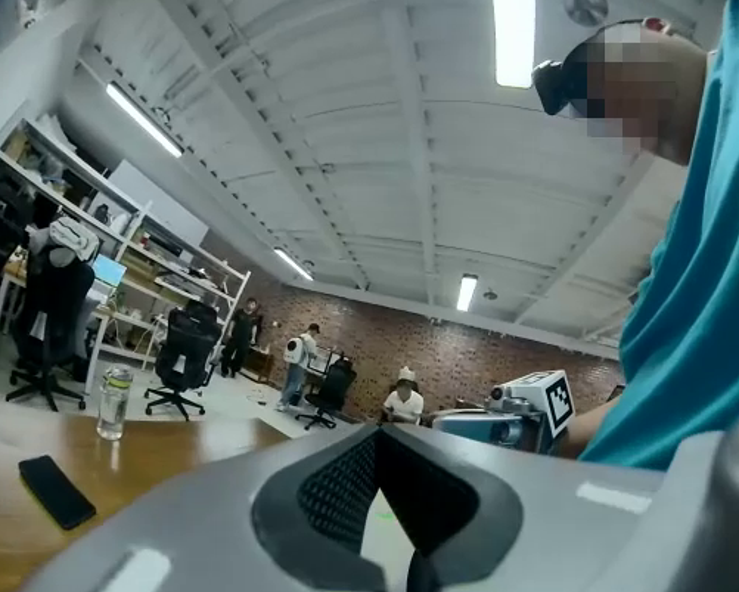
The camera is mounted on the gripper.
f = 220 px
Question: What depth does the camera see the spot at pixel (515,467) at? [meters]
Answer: 0.053 m

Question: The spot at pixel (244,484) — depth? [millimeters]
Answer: 49 mm

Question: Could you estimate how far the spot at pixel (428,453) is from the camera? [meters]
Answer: 0.070 m

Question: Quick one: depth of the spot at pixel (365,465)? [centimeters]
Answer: 8.3 cm

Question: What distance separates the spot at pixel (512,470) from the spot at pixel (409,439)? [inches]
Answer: 1.7 in

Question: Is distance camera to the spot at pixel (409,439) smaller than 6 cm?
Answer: no

